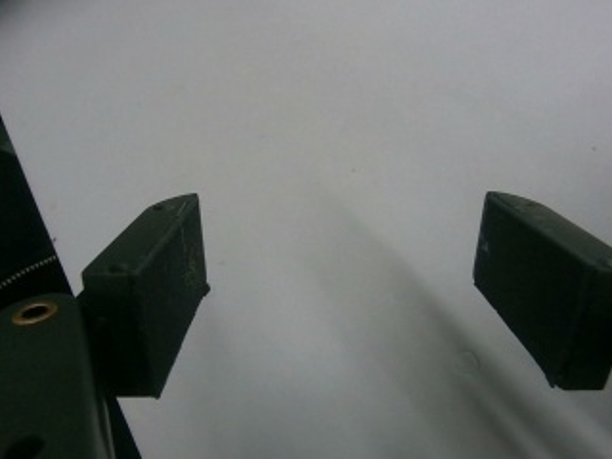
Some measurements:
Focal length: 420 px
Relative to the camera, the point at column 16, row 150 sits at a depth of 8.9 in.
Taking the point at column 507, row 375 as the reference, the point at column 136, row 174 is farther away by 3.0 in.
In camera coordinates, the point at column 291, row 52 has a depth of 8.3 in.
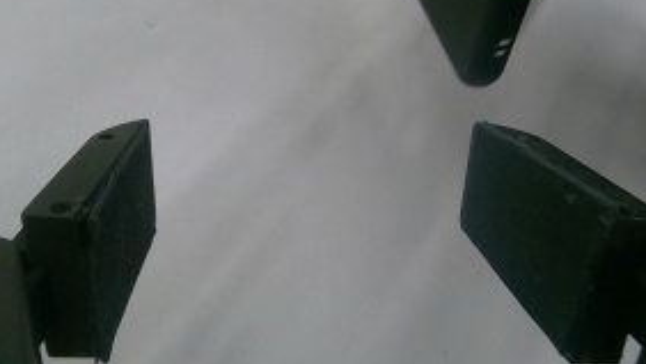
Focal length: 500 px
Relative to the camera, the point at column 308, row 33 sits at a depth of 9.9 in.
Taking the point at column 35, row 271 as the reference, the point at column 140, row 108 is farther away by 5.2 in.
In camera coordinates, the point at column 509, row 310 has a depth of 8.1 in.
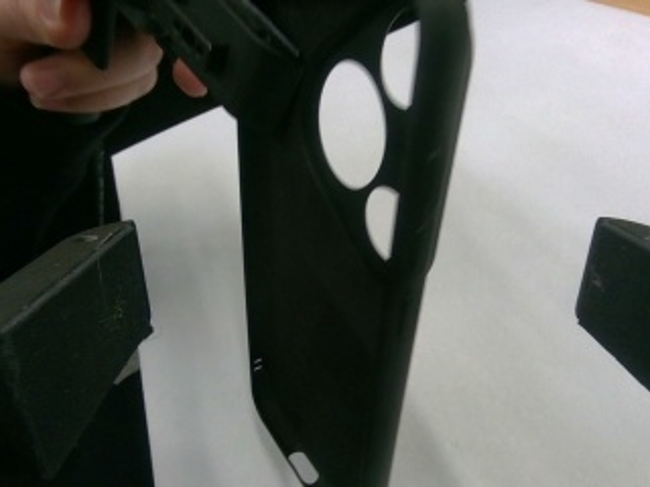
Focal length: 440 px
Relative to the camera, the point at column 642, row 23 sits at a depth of 15.2 in.
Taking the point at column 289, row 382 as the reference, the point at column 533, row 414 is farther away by 1.4 in.
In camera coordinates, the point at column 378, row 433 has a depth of 4.3 in.
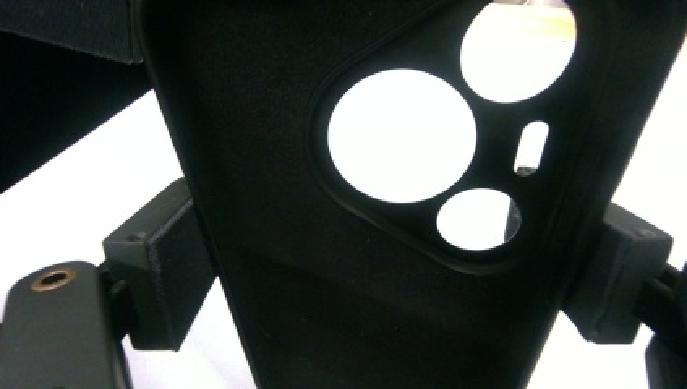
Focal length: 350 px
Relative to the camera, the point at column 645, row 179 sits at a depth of 8.5 in.
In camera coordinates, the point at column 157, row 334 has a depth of 2.9 in.
